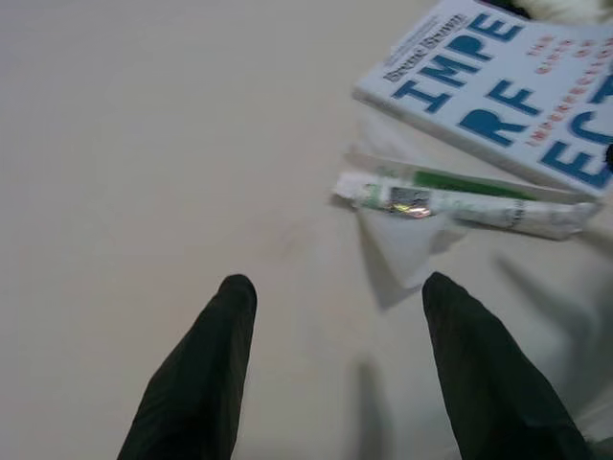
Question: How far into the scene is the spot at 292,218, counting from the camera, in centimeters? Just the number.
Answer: 21.8

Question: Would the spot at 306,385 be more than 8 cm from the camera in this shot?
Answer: Yes.

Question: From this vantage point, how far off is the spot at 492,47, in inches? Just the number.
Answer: 11.6

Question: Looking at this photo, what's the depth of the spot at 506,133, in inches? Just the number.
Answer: 9.6

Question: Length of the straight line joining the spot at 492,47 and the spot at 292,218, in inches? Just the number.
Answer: 8.4

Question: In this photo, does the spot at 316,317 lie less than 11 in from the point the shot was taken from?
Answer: Yes.

